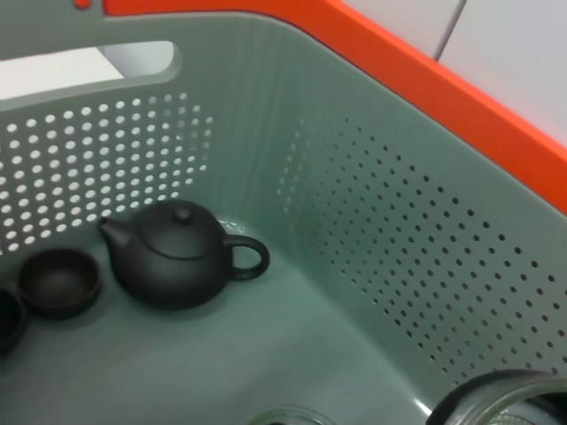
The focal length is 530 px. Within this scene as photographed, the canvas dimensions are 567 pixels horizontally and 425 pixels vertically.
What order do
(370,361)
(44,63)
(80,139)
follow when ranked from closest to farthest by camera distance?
(80,139) < (370,361) < (44,63)

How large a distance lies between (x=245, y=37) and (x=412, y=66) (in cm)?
10.8

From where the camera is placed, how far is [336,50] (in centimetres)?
32.6

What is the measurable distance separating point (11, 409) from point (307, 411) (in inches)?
6.57

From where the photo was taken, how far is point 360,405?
345 millimetres

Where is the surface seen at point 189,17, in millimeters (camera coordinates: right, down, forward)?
(-56, -111, 302)

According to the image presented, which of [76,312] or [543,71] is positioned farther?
[76,312]

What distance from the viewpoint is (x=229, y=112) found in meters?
0.374

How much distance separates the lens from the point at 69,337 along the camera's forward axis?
0.329 metres

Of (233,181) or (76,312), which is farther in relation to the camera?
(233,181)

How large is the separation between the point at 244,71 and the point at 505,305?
0.214 m

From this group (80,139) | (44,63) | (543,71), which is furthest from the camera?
(44,63)

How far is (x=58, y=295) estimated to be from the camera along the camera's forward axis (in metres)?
0.336

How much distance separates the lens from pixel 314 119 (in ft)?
1.163

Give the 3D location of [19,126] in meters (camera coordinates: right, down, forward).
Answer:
(-0.138, -0.046, 0.277)

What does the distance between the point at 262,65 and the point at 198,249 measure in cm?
12.7

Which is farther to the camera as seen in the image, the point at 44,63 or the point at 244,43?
the point at 44,63

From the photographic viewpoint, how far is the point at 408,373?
0.367 metres

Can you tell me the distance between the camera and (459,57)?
0.291 meters

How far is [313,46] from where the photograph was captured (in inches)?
13.18

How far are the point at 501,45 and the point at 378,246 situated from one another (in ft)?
0.461

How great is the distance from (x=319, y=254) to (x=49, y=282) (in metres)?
0.182

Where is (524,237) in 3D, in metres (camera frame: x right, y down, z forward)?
(0.120, 0.011, 0.275)
